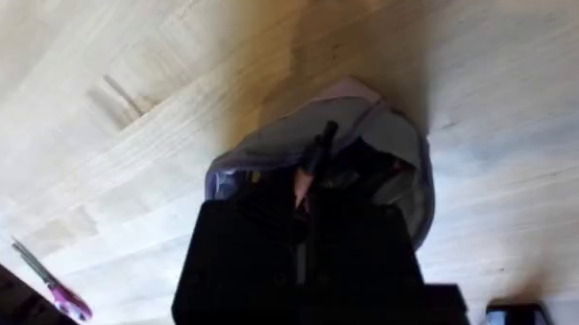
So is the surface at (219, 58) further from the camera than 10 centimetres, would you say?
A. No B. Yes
B
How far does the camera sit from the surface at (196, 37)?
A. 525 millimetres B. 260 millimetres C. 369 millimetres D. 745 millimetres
B
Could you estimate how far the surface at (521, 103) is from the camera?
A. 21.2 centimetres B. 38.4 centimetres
A
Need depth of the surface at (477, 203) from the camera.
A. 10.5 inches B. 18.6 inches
A
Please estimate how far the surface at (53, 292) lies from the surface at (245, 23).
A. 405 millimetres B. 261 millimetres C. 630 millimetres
C
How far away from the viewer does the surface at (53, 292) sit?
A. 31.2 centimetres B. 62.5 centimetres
B
